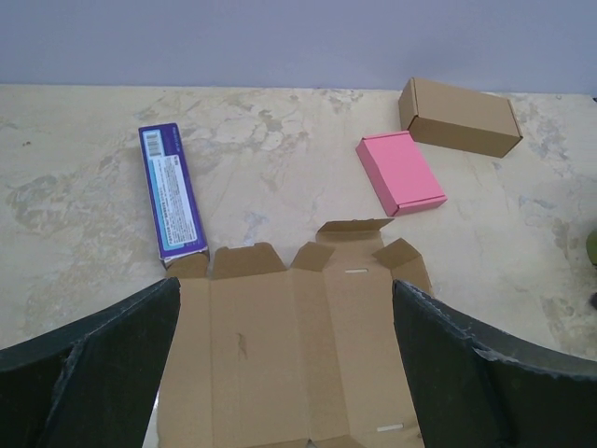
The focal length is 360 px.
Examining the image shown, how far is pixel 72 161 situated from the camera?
45.5 cm

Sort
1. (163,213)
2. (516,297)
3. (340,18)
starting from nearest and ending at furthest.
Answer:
(163,213) → (516,297) → (340,18)

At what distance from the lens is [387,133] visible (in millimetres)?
550

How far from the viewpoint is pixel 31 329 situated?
356mm

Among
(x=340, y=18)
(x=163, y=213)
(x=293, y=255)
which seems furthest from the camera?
(x=340, y=18)

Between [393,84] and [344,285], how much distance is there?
15.48 inches

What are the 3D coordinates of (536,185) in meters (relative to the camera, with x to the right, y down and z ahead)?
(0.384, -0.069, 0.596)

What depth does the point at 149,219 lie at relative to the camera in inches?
17.17

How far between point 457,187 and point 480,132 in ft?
0.315

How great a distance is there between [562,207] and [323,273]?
1.391ft

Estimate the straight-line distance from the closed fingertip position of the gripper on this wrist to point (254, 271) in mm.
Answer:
273

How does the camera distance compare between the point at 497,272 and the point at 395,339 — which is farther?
the point at 497,272

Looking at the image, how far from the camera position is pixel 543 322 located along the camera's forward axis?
0.469m

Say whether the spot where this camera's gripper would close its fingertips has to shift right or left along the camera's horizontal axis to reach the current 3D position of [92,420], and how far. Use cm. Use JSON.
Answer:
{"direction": "left", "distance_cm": 4.3}

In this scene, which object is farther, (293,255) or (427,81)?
(427,81)

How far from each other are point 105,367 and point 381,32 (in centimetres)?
58.8

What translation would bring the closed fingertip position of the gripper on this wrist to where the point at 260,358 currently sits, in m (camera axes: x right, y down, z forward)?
(-0.038, 0.115, 0.234)

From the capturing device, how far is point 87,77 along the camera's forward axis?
0.515 m

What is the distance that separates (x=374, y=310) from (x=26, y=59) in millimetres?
555

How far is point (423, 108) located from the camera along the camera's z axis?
559 mm

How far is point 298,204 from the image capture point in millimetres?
488

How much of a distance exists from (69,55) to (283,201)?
348 mm

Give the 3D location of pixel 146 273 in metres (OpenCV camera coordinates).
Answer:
(-0.176, 0.051, 0.405)

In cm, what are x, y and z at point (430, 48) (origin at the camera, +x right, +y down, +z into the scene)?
(20.6, -29.3, 59.0)

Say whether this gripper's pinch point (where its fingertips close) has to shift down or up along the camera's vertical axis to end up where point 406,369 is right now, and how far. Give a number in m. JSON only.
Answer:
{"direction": "down", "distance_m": 0.026}

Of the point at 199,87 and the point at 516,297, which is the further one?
the point at 199,87

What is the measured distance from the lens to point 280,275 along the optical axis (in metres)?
0.432
